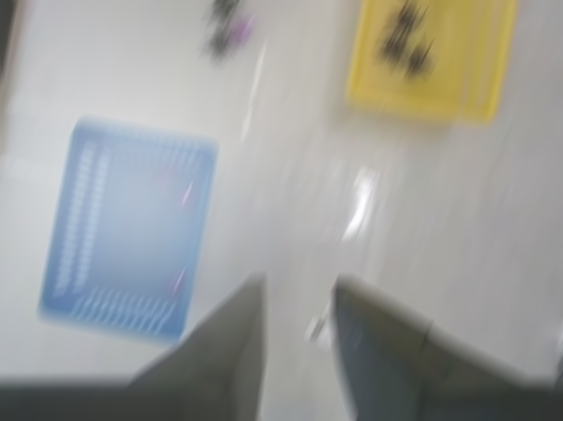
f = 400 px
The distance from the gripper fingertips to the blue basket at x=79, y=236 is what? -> 28.1 centimeters
